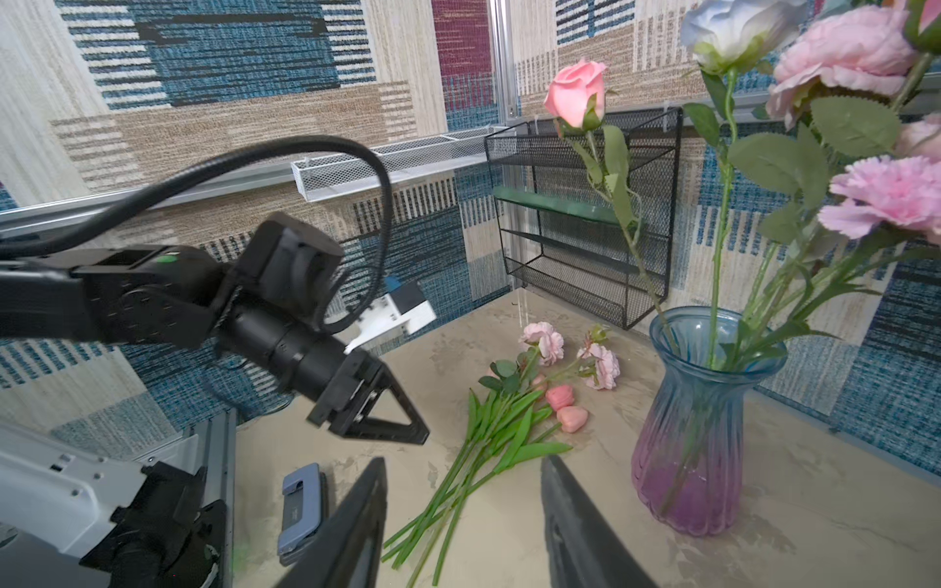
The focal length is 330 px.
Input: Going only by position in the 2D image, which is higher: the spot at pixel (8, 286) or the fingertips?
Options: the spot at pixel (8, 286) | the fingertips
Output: the spot at pixel (8, 286)
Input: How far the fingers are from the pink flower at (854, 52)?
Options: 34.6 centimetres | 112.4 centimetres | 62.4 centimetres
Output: 34.6 centimetres
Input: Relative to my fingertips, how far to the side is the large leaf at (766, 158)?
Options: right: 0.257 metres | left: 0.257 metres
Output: right: 0.257 metres
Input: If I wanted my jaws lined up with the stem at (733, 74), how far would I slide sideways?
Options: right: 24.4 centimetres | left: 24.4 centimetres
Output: right: 24.4 centimetres
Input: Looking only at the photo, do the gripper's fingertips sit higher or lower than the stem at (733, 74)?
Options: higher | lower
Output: lower
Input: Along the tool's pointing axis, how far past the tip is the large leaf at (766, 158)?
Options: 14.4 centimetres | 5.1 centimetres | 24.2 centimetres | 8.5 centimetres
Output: 24.2 centimetres
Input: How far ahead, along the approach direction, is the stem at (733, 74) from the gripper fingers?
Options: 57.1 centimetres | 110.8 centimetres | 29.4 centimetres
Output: 29.4 centimetres
